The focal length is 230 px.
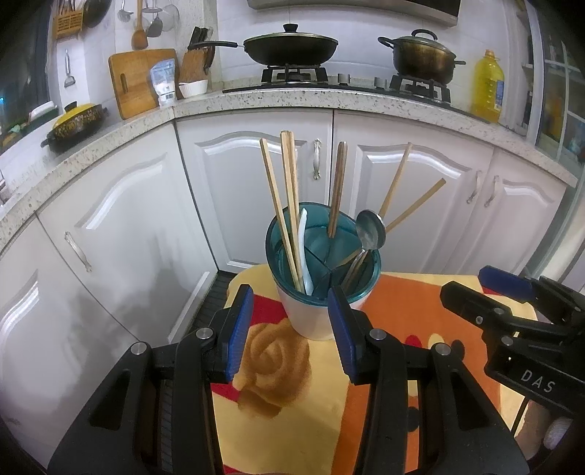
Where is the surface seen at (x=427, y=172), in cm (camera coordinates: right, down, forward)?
(35.3, -17.0, 47.9)

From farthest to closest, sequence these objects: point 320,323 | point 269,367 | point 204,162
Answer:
point 204,162, point 269,367, point 320,323

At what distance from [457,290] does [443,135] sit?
0.482m

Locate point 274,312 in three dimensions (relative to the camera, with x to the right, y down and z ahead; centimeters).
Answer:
(-2.2, 10.8, 31.5)

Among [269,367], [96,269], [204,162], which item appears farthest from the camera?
[204,162]

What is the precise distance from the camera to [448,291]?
11.6 centimetres

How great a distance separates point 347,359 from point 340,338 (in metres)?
0.014

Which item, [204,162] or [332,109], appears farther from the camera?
[204,162]

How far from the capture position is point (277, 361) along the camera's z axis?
258 millimetres

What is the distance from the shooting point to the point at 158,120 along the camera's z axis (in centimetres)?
45.1

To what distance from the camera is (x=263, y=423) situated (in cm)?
19.5

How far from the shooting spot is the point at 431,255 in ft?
2.118

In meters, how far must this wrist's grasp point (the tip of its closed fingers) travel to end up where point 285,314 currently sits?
0.197

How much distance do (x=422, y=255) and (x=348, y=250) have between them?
53.7cm

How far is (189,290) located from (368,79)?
1.162 meters

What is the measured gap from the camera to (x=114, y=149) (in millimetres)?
362

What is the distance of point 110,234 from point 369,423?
1.862 ft

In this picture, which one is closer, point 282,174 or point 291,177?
point 291,177

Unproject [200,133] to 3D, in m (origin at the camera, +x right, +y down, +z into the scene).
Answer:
(-0.252, -0.299, 0.554)

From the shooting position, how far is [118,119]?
563mm

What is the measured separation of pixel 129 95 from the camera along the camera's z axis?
1.768 ft

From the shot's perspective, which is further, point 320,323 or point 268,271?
point 268,271

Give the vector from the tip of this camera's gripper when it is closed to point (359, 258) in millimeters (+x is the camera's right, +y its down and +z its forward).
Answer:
(77, -13, 106)

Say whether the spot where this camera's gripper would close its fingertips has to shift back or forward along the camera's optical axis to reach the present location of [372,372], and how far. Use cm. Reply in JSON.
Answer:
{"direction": "back", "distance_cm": 6.5}

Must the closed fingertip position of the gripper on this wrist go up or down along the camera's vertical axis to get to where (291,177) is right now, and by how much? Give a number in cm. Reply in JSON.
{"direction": "up", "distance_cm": 10.2}

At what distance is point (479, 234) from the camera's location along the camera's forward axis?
53.9cm

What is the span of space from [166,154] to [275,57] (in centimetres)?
45.4
